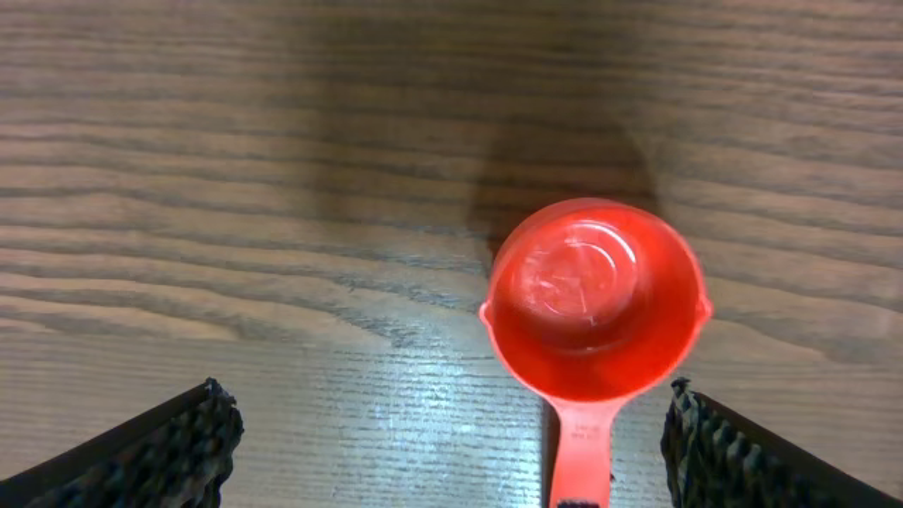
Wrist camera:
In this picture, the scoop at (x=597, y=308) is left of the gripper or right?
right
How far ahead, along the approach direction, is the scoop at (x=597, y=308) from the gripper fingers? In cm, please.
6.7 centimeters
